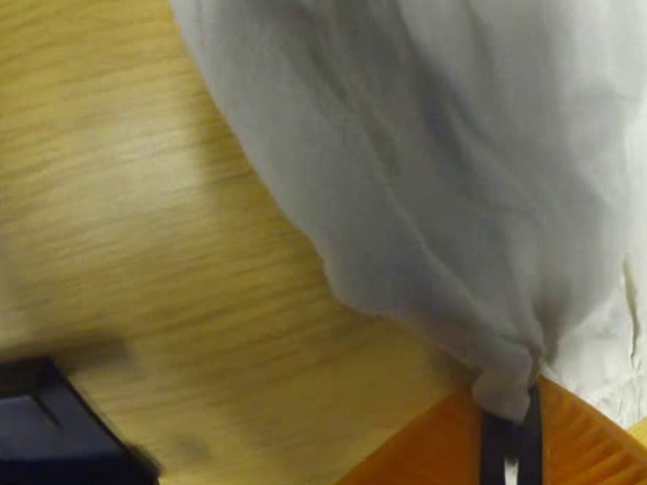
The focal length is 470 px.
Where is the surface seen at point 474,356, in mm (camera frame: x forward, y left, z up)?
(127, -42, -39)

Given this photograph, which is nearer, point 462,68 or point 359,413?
point 462,68

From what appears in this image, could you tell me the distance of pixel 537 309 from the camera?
0.126 m

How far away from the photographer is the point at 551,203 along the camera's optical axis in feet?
0.380

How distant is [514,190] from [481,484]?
0.085 m

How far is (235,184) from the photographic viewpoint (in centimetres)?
10.7

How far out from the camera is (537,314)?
127mm

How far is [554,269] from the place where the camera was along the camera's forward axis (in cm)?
12.2

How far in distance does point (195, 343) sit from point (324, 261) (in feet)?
0.141

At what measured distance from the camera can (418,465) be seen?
9.5 cm

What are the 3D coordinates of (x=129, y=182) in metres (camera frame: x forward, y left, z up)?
(0.102, 0.047, 0.013)

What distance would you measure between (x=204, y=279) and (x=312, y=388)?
1.76 inches

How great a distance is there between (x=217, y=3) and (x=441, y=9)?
2.13 inches

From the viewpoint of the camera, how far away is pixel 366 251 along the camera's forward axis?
11.0 centimetres

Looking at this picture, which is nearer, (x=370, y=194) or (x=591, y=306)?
(x=370, y=194)

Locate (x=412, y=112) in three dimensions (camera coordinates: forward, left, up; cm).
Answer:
(10.4, -2.0, 3.5)

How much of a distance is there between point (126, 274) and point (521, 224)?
0.105 metres

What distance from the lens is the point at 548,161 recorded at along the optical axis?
0.366ft

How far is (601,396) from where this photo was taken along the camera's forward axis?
142mm

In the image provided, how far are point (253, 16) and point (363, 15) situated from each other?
0.086 feet
